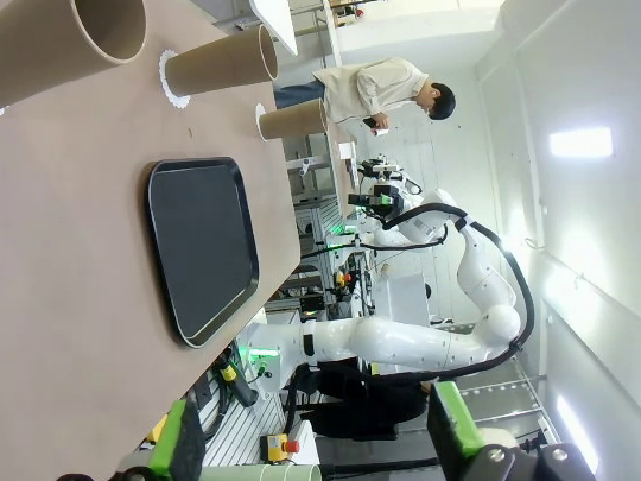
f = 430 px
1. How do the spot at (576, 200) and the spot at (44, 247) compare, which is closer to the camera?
the spot at (44, 247)
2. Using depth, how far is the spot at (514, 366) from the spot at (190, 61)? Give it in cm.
506.5 cm
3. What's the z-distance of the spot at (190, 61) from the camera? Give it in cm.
57.7 cm
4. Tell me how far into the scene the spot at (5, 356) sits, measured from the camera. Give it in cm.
27.2 cm
